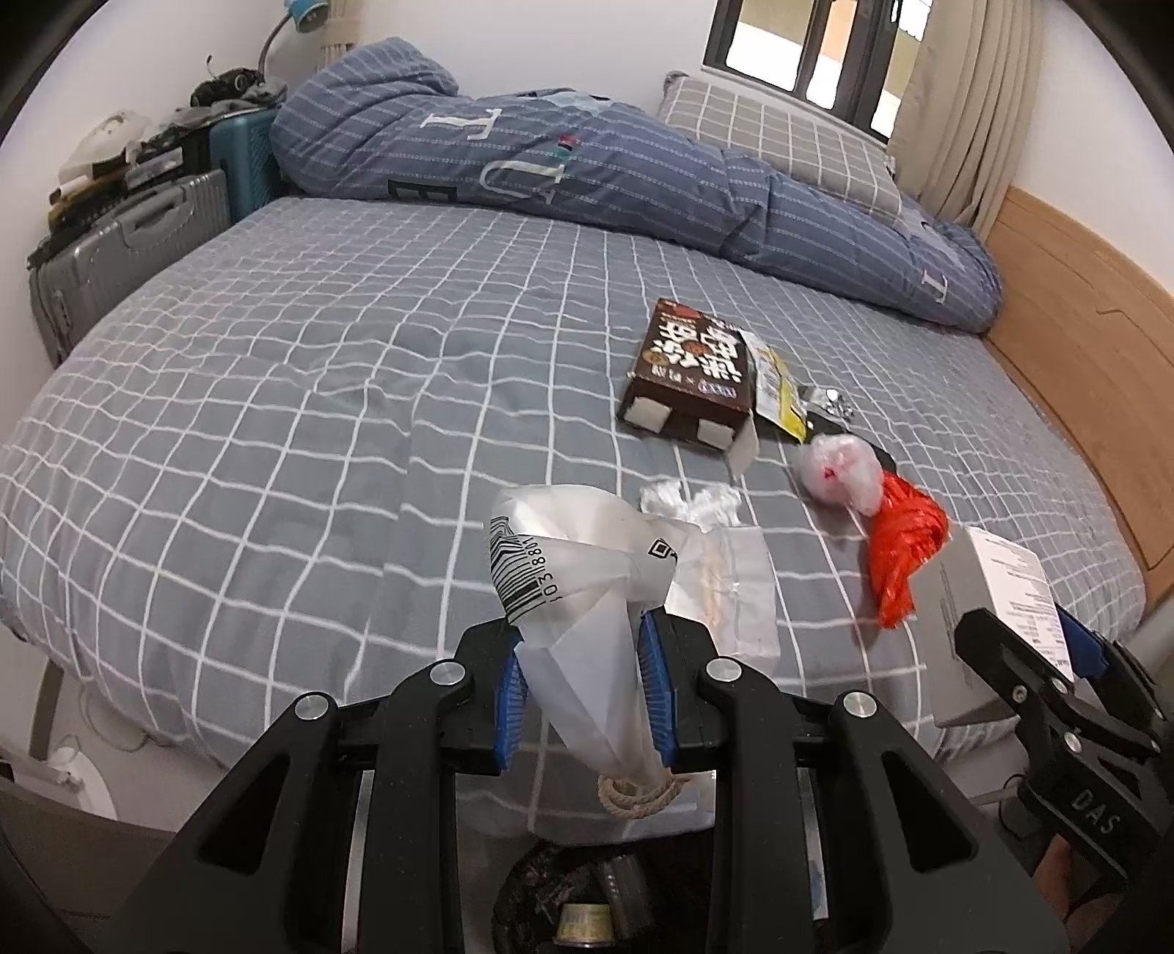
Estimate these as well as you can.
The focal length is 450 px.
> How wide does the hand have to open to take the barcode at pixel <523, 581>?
about 0.5 inches
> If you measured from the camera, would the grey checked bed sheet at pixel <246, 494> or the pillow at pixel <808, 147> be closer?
the grey checked bed sheet
